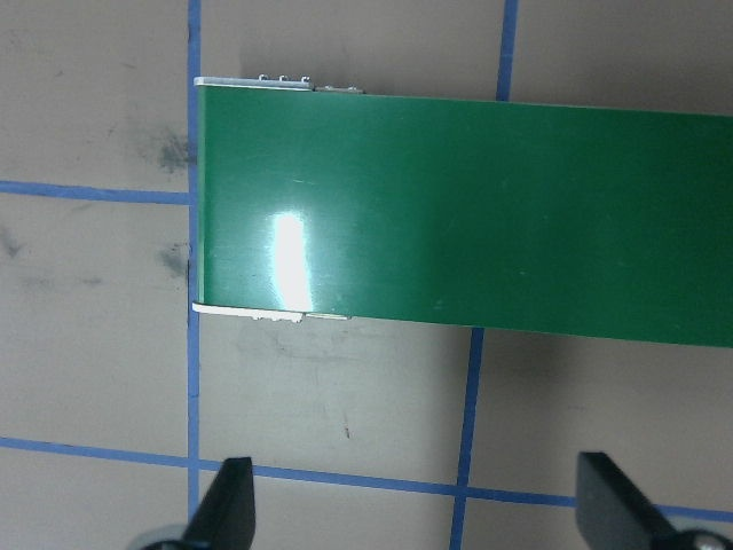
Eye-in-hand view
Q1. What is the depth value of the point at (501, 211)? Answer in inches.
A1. 14.0 in

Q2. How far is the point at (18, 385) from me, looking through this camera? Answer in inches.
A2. 18.9 in

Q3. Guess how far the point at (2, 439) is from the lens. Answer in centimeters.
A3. 49.1 cm

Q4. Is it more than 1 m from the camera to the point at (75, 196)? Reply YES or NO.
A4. NO

